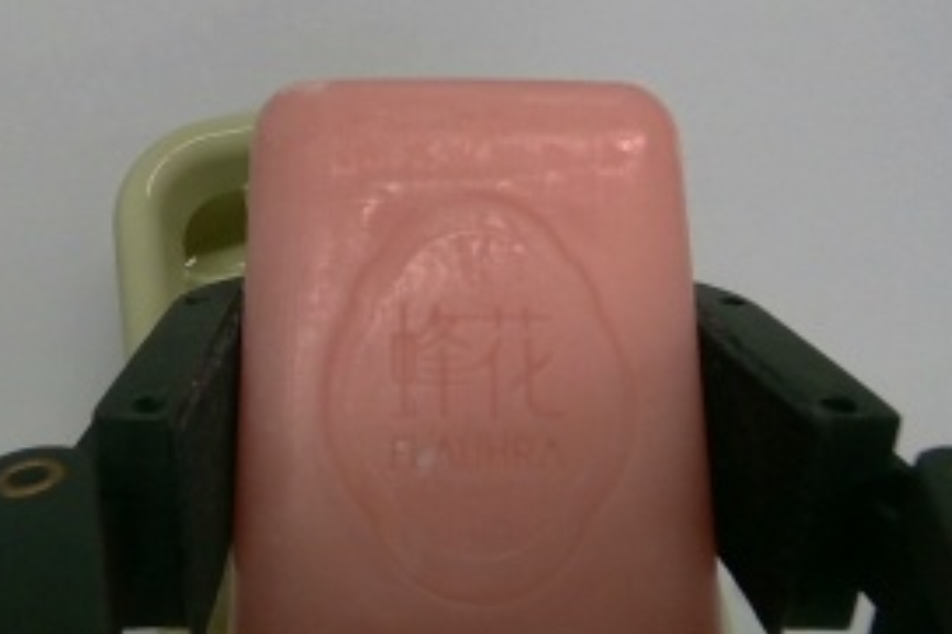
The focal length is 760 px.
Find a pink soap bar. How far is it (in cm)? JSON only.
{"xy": [474, 544], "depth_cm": 7.5}
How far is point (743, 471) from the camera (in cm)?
7.7
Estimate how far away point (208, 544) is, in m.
0.075
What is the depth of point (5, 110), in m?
0.180
